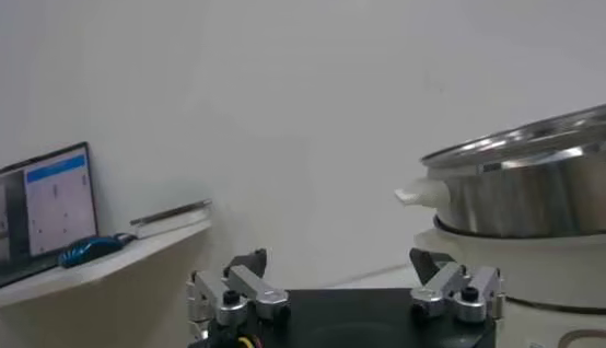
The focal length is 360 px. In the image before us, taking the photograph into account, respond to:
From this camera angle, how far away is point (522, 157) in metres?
0.248

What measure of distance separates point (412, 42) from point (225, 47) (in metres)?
0.346

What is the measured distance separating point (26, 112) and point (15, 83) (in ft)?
0.188

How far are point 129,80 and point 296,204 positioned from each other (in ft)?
1.287

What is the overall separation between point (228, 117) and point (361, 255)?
0.361 m

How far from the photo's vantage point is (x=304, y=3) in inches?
26.05

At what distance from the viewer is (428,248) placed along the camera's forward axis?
35.5 cm

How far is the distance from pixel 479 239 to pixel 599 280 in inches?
3.10

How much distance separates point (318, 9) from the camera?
660 mm

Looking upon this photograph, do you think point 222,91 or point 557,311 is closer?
point 557,311

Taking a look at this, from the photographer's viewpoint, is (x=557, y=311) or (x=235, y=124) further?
(x=235, y=124)

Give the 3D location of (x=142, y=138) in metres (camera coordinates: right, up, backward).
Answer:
(-0.303, 0.067, -0.694)

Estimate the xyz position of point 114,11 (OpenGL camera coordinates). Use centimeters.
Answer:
(-35.4, 30.4, -68.6)

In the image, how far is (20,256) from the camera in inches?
26.66

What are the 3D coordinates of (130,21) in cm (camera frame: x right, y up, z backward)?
(-32.3, 28.6, -68.5)

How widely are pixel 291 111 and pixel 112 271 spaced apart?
391 millimetres

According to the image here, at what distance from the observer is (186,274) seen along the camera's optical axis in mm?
698

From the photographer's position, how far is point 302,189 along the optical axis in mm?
680

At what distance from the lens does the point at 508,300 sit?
0.922 feet

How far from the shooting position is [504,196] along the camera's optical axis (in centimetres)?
26.1
